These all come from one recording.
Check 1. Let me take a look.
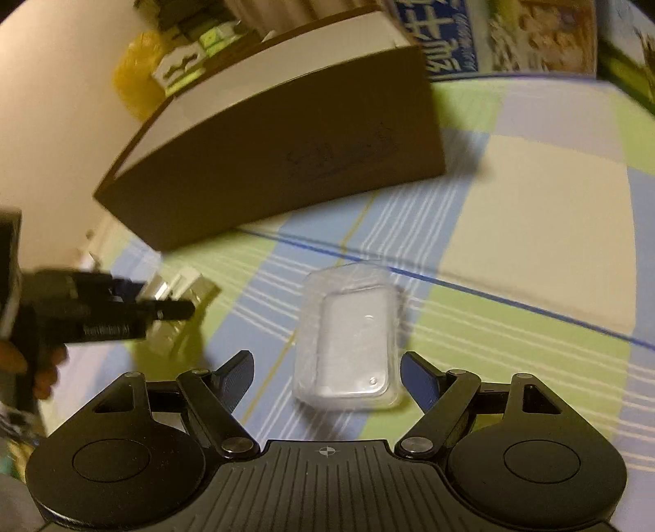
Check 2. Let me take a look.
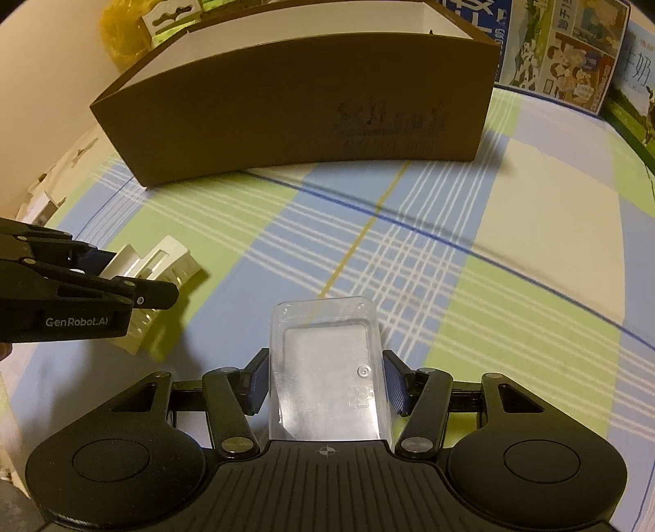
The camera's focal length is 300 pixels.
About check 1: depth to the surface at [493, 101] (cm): 26.1
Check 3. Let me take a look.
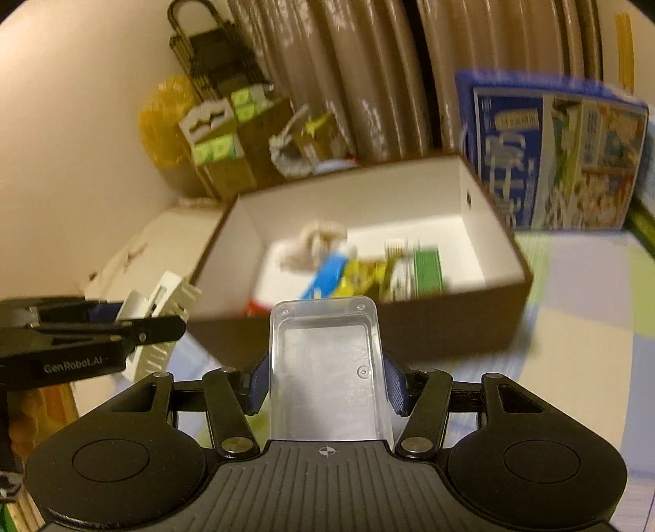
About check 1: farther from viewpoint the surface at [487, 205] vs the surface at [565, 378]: surface at [487, 205]
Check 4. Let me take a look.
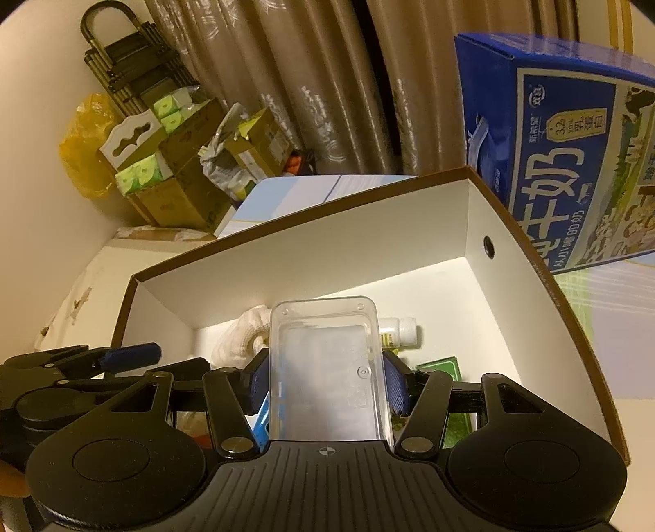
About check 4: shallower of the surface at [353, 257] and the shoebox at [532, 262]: shoebox at [532, 262]
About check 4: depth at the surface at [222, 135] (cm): 88.5
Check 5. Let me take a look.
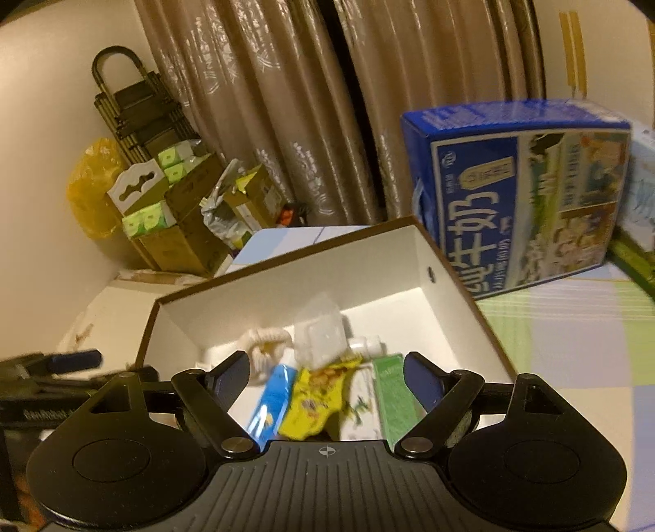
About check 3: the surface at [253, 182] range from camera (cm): 116.8
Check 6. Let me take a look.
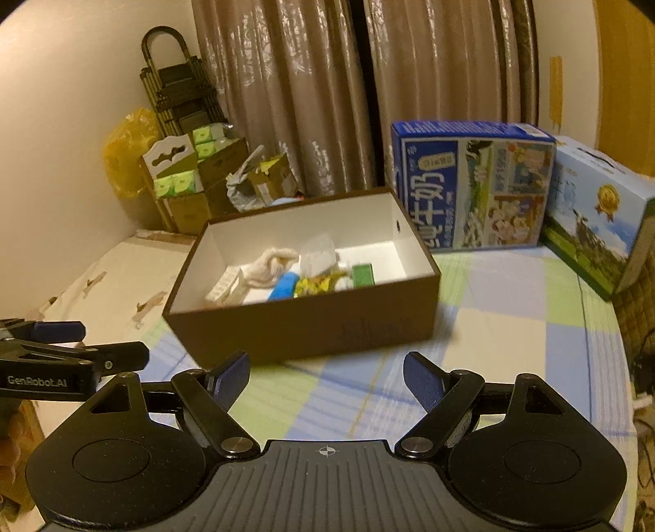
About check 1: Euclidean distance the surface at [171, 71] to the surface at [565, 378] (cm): 168.7
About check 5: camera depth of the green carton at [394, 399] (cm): 24.9
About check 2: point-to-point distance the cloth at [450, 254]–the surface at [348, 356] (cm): 11.2
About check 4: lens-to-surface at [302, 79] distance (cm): 119.3
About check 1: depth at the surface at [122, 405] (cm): 6.7
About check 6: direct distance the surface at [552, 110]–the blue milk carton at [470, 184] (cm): 63.0
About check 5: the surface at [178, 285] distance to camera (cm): 111.6
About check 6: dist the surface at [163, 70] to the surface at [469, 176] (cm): 189.4
